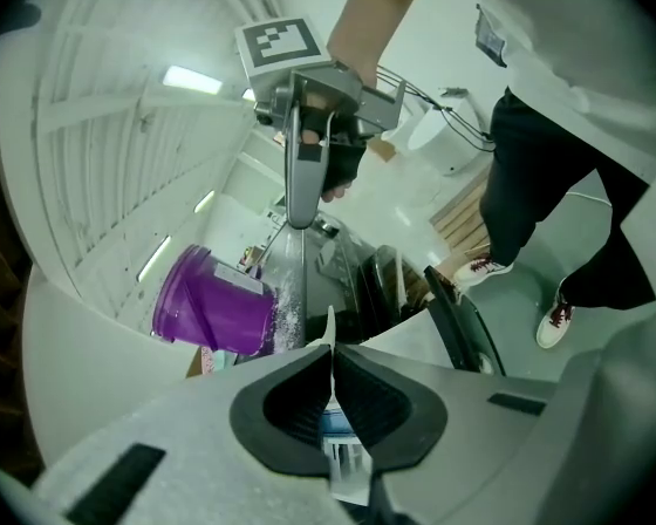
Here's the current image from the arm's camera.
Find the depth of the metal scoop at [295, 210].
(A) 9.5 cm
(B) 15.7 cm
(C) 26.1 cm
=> (B) 15.7 cm
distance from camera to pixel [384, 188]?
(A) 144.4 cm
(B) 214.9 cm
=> (B) 214.9 cm
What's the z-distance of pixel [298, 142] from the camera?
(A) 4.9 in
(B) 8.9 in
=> (A) 4.9 in
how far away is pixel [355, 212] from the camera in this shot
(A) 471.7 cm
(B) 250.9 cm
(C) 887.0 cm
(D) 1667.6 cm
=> (B) 250.9 cm
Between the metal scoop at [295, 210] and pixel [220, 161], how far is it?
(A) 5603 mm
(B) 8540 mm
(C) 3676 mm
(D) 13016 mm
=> (A) 5603 mm
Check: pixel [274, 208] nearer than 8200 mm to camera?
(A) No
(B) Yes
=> (B) Yes
